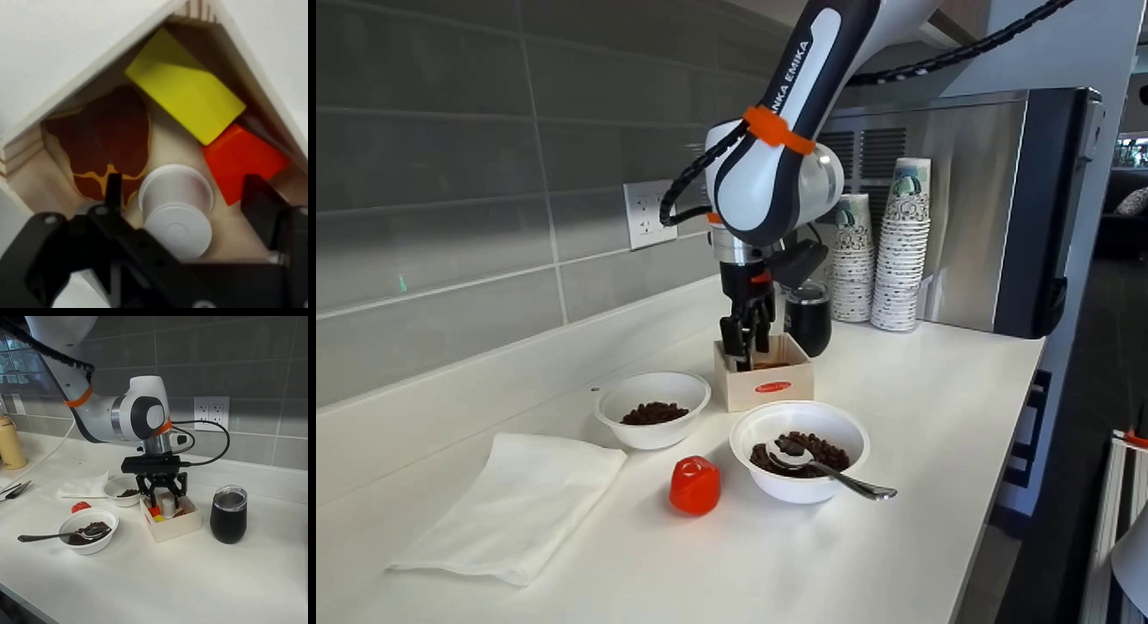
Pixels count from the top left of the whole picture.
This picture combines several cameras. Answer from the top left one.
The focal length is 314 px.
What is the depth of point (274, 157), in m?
0.158
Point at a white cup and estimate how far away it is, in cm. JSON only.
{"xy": [178, 228], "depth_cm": 15.6}
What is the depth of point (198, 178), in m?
0.179
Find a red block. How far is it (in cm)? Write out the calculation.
Location: (241, 157)
Edge pixels: (213, 177), (265, 141)
Apparent size = √((265 − 213)² + (177 − 141)²) = 63 px
Actual size ≈ 3.0 cm
Depth = focal length × actual size ÷ apparent size = 314 × 3.0 ÷ 63 = 15.0 cm
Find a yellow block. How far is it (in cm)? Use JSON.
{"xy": [186, 85], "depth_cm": 14.3}
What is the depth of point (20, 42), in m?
0.192
